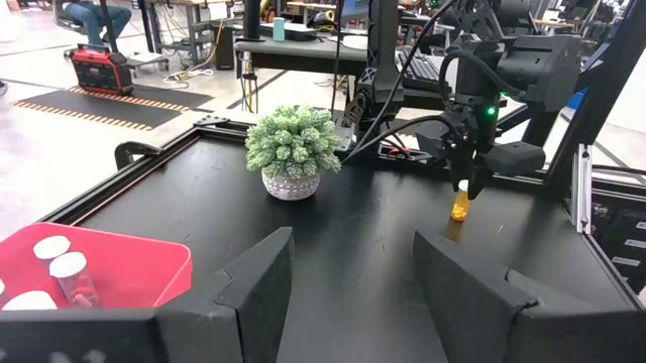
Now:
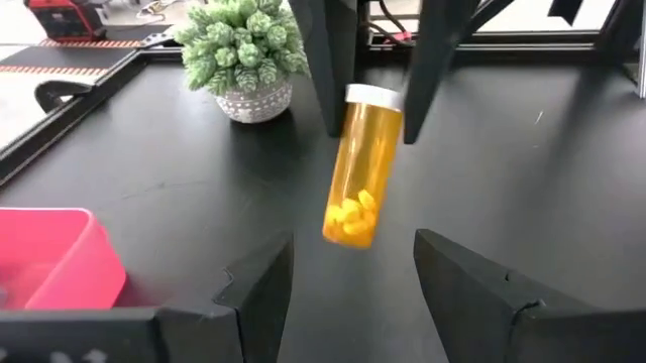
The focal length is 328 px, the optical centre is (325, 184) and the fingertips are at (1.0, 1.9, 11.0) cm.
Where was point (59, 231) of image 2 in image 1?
[157, 259]
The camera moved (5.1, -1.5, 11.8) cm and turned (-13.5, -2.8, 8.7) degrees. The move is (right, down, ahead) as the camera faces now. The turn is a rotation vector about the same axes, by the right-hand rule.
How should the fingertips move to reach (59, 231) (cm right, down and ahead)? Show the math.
Same point in image 1: (157, 259)
Lens distortion: small
With the camera's turn undone = (157, 259) rotated by (13.5, 2.8, -8.7) degrees = (189, 202)
Parallax in x = 189 − 59 = 130 px
Pixels from centre = 189 − 325 = -136 px
Depth = (focal length × move right − pixels from centre × move ahead) ÷ parallax = (328 × 5.1 − (-136) × 11.8) ÷ 130 = (1672.8 − (-1604.8)) ÷ 130 = 3277.6 ÷ 130 = 25.2 cm
Right of the camera ≈ -20.8 cm
Down from the camera ≈ 3.7 cm
From the fingertips = (right, down, depth) − fingertips = (-20.8, 3.7, 25.2) − (1.0, 1.9, 11.0) = (-21.8, 1.8, 14.2) cm
Between the fingers? no
